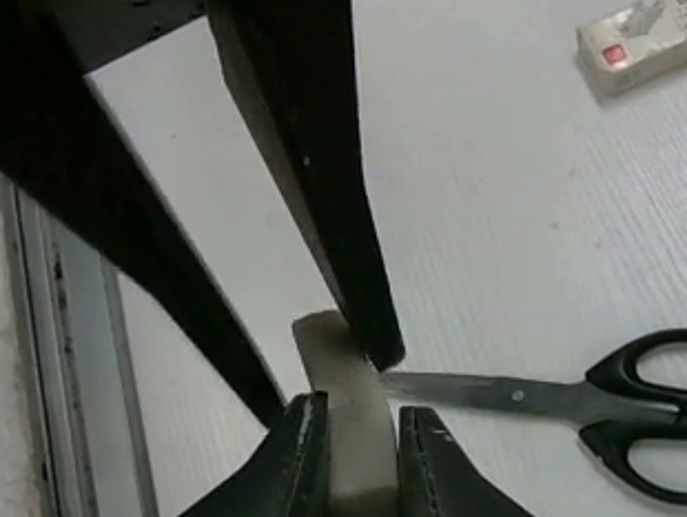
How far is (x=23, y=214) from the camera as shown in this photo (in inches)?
17.58

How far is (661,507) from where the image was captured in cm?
30.2

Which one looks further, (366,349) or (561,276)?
(561,276)

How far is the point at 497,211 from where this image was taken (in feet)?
1.206

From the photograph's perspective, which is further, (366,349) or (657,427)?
(657,427)

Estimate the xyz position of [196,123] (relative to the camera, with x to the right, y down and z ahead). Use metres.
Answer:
(-0.072, -0.066, 0.434)

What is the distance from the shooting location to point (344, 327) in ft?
0.556

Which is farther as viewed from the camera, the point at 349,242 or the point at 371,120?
the point at 371,120

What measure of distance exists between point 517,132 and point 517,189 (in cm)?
2.8

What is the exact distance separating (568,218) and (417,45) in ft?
0.381

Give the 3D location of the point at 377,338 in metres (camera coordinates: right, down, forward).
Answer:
(0.006, 0.015, 0.159)

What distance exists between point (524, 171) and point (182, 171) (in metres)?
0.163

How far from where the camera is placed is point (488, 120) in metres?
0.387

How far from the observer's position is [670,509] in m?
0.301

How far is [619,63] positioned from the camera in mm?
363

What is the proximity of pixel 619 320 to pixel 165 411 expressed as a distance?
0.631 ft

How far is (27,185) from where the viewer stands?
121 millimetres
